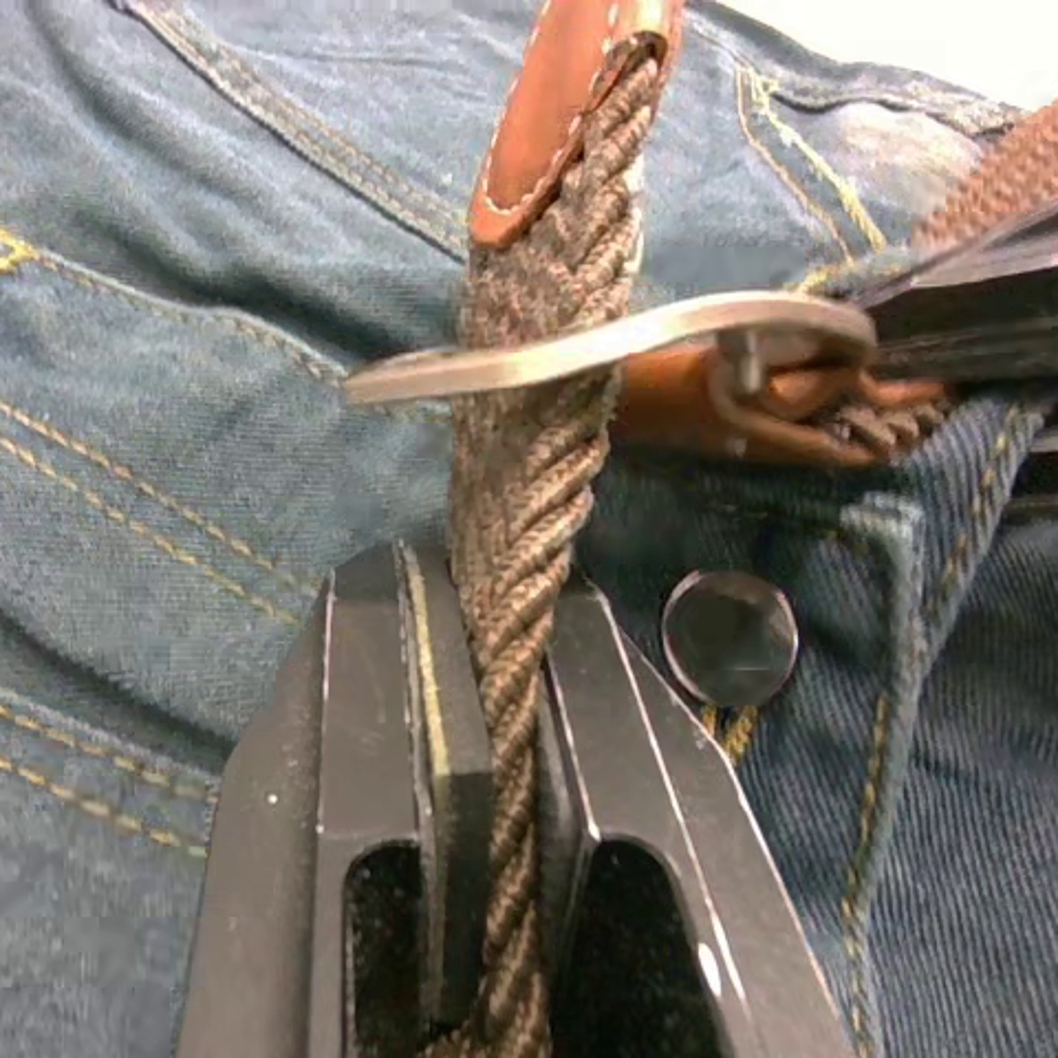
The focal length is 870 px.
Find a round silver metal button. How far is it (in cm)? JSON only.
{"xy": [728, 622], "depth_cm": 9.9}
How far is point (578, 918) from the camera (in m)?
0.061
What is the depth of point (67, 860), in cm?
9.4
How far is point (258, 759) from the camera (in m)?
0.063
